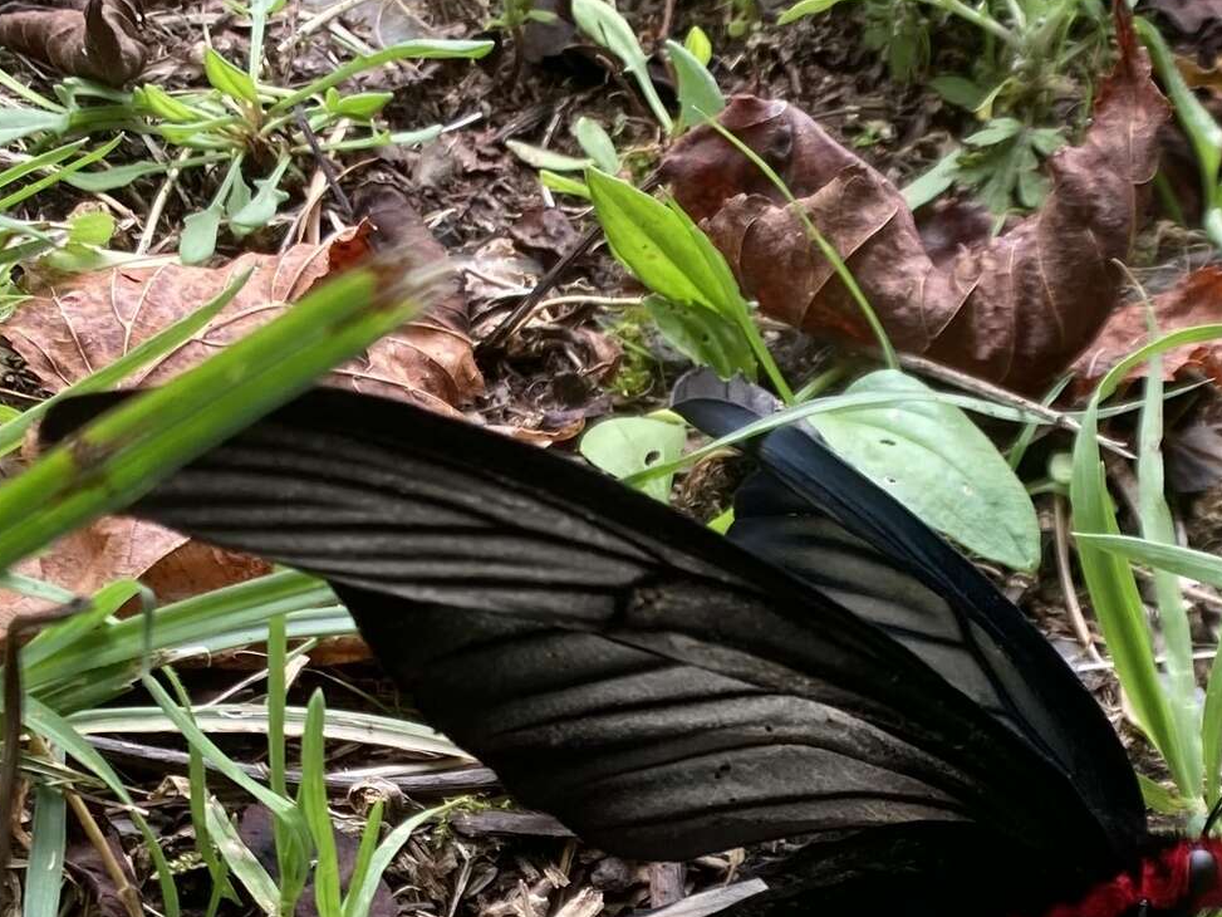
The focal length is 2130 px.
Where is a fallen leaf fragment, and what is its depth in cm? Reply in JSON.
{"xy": [887, 250], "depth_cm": 16.9}
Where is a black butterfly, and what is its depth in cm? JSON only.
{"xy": [722, 759], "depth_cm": 11.8}
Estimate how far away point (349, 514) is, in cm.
9.2
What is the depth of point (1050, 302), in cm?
16.6
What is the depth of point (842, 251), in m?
0.171
